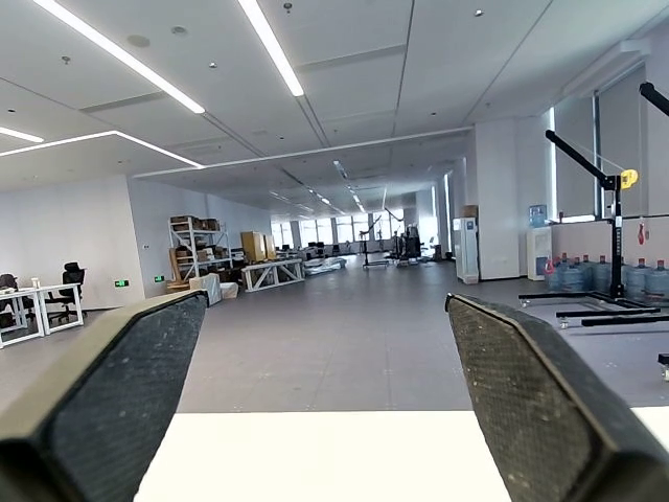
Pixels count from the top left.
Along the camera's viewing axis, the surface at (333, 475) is 37.3 centimetres out.
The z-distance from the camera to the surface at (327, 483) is 36.2 centimetres.
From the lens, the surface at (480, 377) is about 7.8 centimetres away.
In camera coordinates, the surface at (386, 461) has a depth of 38.6 centimetres.
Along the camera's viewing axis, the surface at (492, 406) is 7.3 centimetres out.
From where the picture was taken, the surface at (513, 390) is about 6.5 centimetres away.
